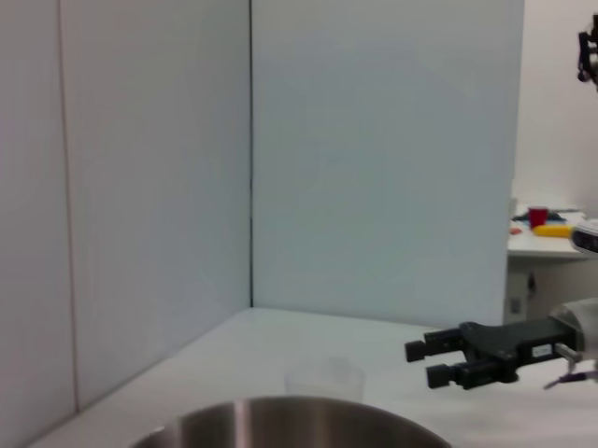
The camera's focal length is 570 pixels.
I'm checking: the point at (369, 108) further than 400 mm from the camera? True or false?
True.
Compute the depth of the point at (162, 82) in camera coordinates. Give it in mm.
689 mm.
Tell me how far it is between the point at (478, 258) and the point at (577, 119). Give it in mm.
1782 mm.
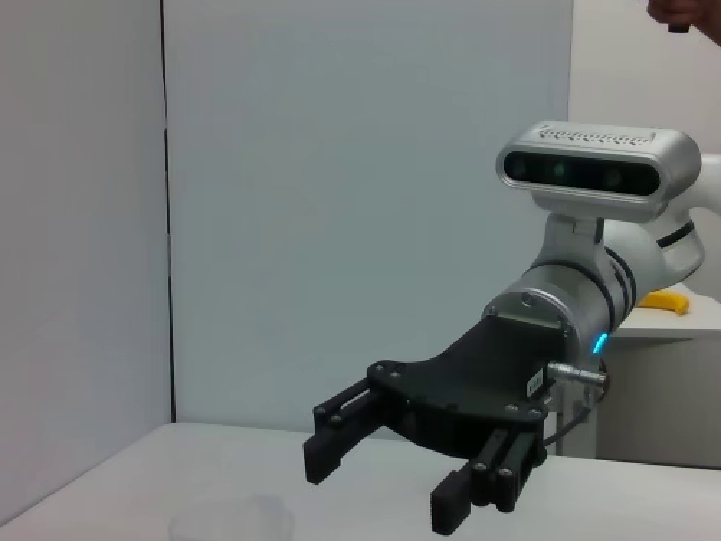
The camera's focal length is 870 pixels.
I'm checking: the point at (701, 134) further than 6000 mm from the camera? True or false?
False.
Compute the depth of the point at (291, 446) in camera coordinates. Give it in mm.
860 mm.
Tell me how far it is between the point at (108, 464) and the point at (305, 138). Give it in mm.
364 mm.
